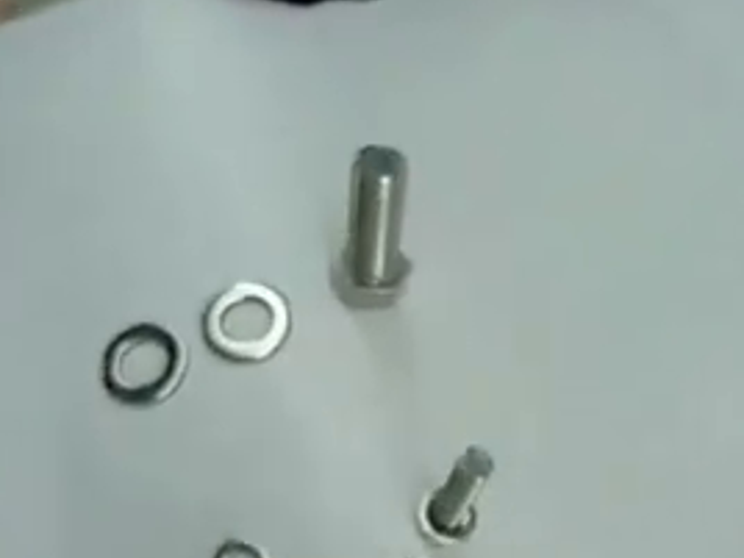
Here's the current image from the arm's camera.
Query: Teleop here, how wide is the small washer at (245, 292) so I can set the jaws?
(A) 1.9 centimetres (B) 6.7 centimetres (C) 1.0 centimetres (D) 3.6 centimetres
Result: D
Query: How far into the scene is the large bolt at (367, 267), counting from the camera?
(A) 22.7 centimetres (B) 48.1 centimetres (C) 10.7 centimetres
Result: A
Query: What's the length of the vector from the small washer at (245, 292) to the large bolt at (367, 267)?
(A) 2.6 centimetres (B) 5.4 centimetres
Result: B
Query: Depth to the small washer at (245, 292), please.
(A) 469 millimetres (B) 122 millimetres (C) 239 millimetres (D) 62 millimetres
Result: C
